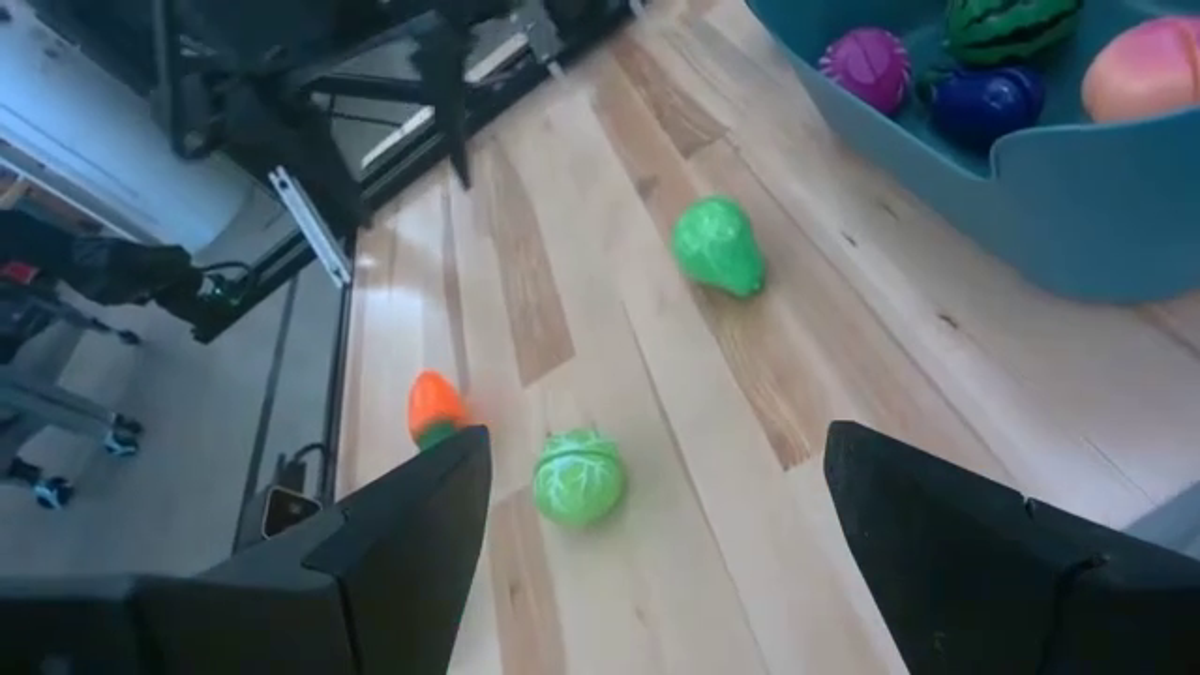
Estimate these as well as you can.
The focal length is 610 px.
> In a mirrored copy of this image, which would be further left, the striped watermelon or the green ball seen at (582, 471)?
the striped watermelon
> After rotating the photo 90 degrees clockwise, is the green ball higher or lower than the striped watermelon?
higher
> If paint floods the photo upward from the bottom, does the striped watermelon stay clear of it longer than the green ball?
yes
